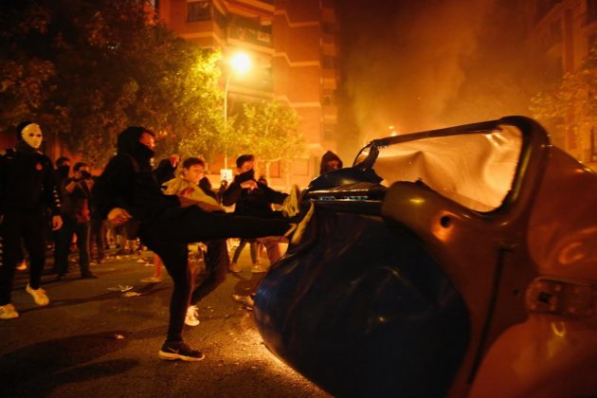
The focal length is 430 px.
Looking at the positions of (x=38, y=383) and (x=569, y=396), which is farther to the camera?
(x=38, y=383)

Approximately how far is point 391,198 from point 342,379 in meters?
0.76

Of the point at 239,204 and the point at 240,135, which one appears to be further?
the point at 240,135

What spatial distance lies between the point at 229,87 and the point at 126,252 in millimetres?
28601

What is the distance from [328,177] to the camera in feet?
9.03

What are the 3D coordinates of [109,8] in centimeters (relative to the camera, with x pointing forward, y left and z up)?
(1492, 664, 670)

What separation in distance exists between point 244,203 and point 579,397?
413 cm

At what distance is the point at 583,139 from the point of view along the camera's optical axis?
22812mm

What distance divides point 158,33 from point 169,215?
16.2 metres

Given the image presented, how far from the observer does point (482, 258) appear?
1.57 metres

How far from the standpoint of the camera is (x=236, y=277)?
23.6 ft

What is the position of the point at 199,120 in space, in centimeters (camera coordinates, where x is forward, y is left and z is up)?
(1934, 451, 356)

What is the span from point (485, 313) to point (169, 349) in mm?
2713

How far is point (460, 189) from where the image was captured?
2844 mm

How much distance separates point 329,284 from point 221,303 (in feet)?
12.5

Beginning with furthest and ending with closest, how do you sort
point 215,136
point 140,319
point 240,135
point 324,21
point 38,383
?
1. point 324,21
2. point 240,135
3. point 215,136
4. point 140,319
5. point 38,383

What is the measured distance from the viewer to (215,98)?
20.4 meters

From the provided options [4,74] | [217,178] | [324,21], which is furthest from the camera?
[324,21]

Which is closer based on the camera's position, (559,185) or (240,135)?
(559,185)

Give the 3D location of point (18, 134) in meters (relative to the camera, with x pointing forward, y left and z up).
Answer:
(4.86, 3.20, 0.74)

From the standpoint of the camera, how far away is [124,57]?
15500 mm

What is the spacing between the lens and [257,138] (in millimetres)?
32750

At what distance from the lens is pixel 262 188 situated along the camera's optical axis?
192 inches
